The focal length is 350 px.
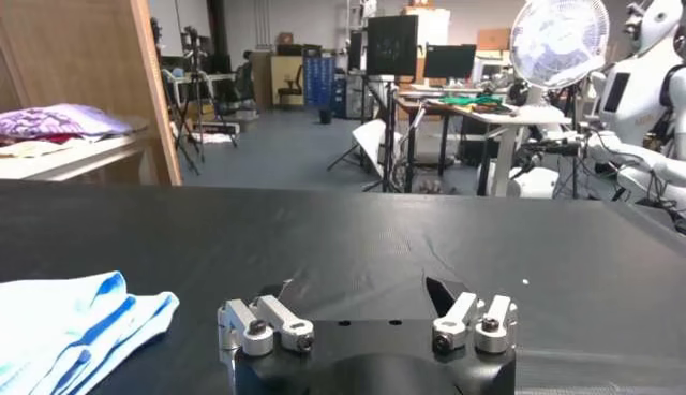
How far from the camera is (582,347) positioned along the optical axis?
0.29 meters

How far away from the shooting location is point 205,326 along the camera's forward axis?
307mm

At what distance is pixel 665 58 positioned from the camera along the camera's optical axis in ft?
4.58

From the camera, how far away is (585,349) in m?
0.28

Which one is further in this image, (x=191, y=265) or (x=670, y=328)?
(x=191, y=265)

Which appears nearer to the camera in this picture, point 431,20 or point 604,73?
point 604,73

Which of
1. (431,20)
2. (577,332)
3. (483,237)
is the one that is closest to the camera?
(577,332)

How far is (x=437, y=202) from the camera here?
56.7 cm

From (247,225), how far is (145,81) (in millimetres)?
1214

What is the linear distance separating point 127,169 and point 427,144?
344.3 centimetres

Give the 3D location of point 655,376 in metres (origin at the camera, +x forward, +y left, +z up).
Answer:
(0.263, -0.233, -0.129)

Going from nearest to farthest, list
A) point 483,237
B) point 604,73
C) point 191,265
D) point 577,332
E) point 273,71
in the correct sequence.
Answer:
point 577,332
point 191,265
point 483,237
point 604,73
point 273,71

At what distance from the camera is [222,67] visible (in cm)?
609.2

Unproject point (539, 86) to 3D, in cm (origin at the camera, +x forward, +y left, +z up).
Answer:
(136.0, -75.8, 45.4)

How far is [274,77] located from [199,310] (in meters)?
7.46

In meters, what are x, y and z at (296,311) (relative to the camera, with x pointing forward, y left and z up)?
(0.326, 0.045, -0.100)

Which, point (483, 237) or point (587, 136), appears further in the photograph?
point (587, 136)

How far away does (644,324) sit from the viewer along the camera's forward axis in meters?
0.31

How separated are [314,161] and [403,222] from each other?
3354mm

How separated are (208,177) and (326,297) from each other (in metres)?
3.17

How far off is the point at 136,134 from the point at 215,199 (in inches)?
28.58

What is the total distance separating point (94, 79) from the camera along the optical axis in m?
1.34

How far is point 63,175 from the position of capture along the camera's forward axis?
2.795 ft
